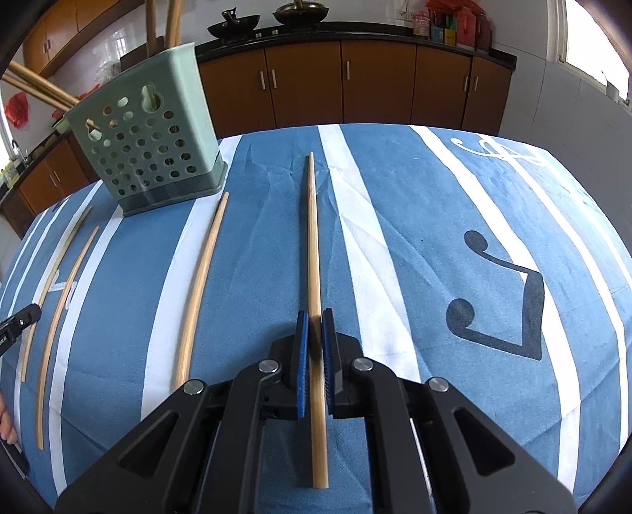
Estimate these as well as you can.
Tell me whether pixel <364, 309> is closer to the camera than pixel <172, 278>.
Yes.
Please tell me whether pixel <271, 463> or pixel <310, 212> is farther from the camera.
Pixel <310, 212>.
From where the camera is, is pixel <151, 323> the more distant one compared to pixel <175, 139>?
No.
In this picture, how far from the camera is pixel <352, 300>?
0.142 m.
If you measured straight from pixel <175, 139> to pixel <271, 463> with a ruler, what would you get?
0.239 m.
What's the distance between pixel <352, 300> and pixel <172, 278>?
0.130 m.
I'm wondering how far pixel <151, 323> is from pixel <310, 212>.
0.144 m.
